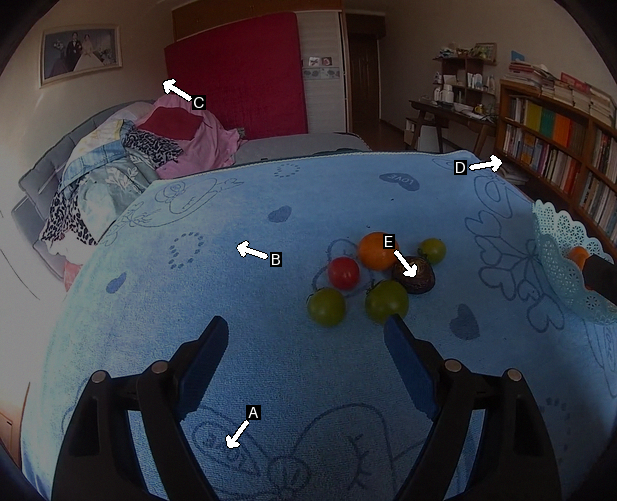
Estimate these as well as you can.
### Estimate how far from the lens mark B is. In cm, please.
I'd say 26.2 cm.

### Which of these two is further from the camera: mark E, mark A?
Mark E is the farther one.

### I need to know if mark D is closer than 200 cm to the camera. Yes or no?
yes

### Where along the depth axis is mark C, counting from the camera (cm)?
It's roughly 209.3 cm from the lens.

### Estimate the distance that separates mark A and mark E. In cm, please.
Best guess: 19.5 cm.

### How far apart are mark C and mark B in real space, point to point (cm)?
About 339.5 cm.

